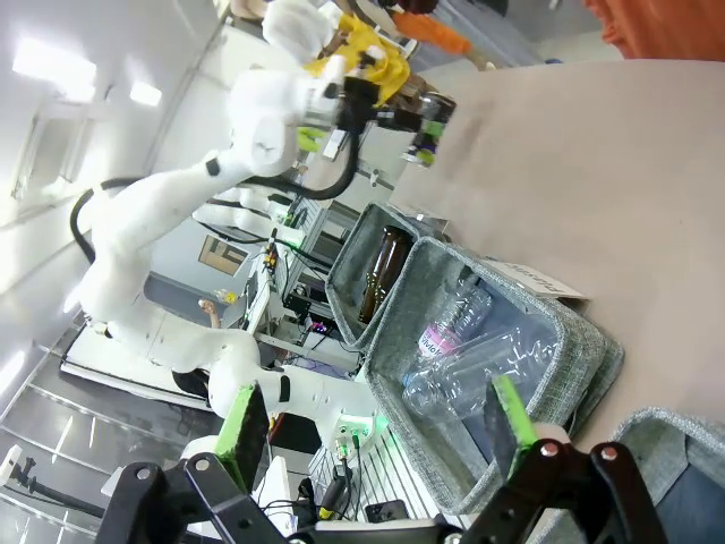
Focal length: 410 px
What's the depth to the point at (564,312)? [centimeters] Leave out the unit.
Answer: 33.1
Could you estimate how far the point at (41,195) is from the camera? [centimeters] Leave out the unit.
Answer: 222.0
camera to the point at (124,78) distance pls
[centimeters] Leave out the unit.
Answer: 279.2
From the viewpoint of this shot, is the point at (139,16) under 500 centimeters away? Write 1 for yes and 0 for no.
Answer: 1
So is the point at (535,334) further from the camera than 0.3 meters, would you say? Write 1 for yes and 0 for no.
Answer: 1
